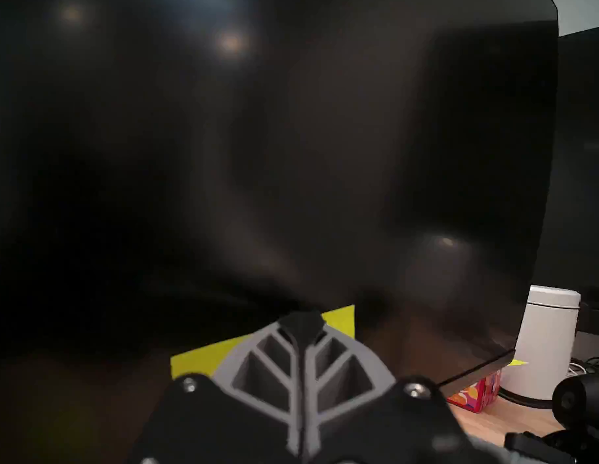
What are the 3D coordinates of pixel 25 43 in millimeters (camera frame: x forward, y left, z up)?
(68, 72, 50)

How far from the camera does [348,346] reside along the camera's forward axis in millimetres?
92

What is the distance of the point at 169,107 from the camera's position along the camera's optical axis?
0.093 metres

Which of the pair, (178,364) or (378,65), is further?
(378,65)

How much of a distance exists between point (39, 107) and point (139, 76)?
29 millimetres

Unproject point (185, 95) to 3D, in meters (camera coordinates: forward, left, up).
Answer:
(0.095, 0.035, 0.042)

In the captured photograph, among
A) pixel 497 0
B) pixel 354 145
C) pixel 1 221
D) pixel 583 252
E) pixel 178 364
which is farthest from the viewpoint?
pixel 583 252

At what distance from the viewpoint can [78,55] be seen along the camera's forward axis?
0.253 feet

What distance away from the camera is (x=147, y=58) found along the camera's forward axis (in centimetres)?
8.7

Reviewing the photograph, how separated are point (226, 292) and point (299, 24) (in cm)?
10.1

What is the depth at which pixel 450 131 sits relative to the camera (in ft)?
0.575

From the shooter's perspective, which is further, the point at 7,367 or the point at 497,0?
the point at 497,0

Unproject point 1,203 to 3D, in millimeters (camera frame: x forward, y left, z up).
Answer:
(71, 77, 8)

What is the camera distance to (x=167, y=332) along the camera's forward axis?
0.100 metres

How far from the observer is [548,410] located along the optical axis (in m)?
0.595

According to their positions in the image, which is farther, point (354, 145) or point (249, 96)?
point (354, 145)

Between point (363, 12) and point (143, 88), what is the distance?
99 mm

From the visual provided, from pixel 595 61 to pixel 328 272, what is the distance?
1.315 meters

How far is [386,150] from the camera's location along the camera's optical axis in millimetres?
147

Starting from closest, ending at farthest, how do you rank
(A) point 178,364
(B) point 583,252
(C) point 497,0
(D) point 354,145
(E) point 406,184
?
(A) point 178,364, (D) point 354,145, (E) point 406,184, (C) point 497,0, (B) point 583,252

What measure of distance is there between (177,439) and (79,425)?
0.175 feet

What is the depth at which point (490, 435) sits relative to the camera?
0.507 meters

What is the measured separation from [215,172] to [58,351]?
0.071 meters
